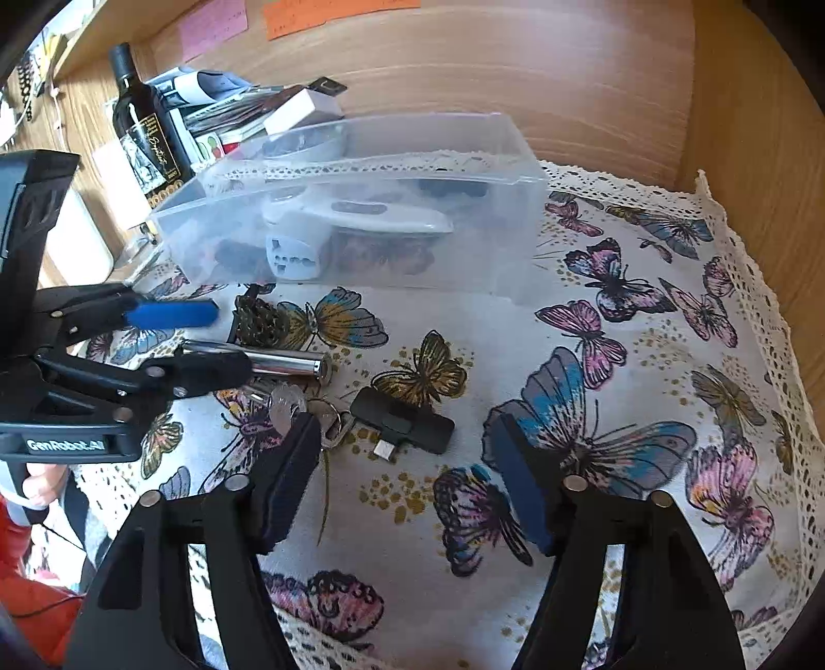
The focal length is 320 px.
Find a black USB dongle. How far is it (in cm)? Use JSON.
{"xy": [405, 420], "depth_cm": 12.9}
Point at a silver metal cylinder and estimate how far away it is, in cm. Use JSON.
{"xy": [292, 364], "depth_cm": 14.6}
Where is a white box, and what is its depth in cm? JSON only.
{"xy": [292, 116], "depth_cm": 27.9}
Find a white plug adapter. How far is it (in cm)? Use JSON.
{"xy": [296, 254], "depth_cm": 17.8}
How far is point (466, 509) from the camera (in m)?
0.106
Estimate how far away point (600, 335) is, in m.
0.149
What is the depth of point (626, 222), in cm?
21.5
